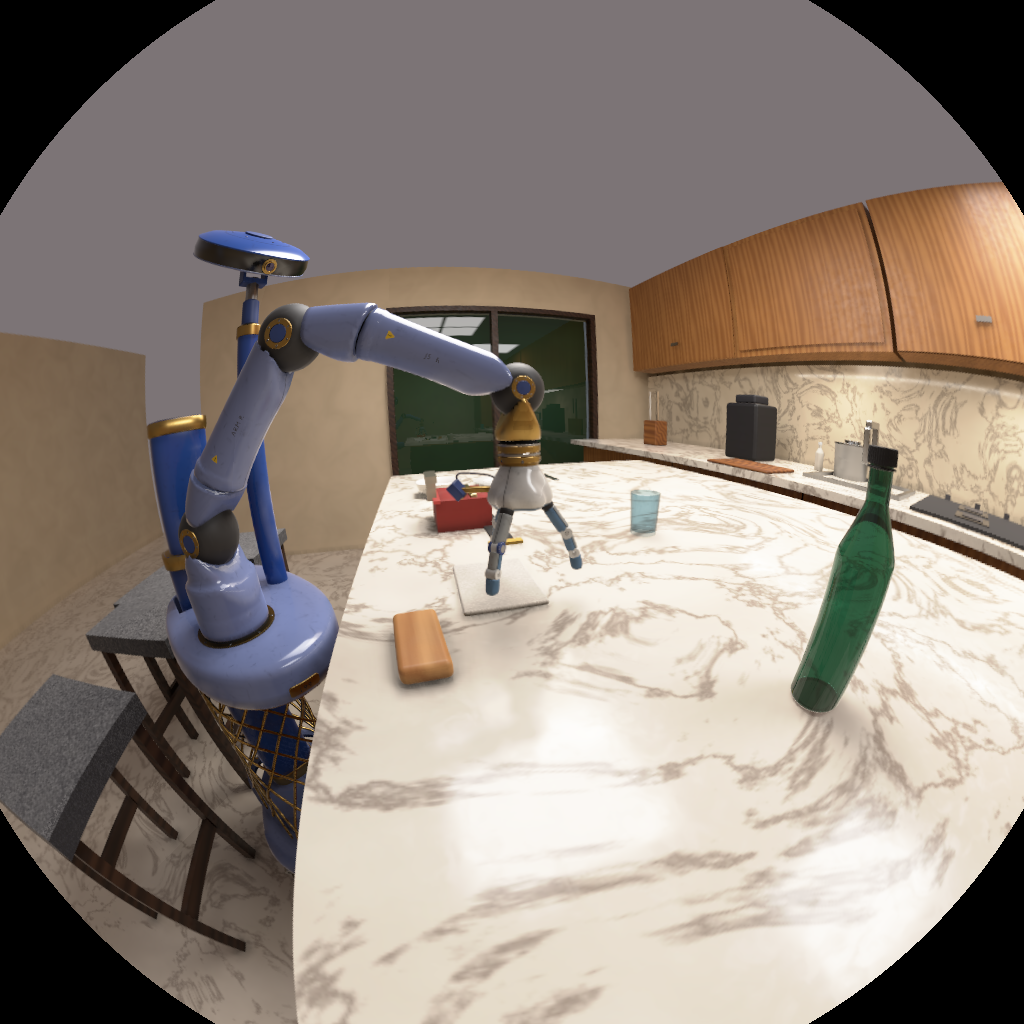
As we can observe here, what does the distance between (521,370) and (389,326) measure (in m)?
0.18

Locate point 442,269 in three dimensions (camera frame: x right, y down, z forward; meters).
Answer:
(-0.674, -2.352, 2.862)

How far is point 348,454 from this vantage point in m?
3.08

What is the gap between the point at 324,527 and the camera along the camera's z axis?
10.422ft

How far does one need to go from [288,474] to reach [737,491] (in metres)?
3.52

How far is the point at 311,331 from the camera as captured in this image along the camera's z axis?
1.150 feet

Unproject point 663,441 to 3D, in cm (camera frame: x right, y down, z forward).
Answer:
(132.3, -61.6, 288.4)

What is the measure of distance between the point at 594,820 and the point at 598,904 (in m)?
0.07

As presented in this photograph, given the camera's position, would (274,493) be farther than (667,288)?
Yes

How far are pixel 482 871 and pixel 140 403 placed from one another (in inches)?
259.41

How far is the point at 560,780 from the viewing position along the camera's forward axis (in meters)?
0.23

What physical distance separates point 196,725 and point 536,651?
1805 millimetres

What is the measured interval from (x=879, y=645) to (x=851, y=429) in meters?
2.18

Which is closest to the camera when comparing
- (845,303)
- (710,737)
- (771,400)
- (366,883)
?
(366,883)

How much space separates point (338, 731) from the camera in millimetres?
274

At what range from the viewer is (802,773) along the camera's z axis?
0.17 m

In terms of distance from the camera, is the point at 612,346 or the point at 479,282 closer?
the point at 479,282

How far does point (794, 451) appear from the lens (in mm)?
2002

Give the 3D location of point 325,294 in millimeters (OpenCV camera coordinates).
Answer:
(-1769, -2063, 2621)

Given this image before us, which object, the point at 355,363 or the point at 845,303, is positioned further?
the point at 355,363

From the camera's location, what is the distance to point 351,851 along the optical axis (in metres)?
0.15

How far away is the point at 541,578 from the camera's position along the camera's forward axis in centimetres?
61.4

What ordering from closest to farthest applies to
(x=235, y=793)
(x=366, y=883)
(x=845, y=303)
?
(x=366, y=883) → (x=235, y=793) → (x=845, y=303)
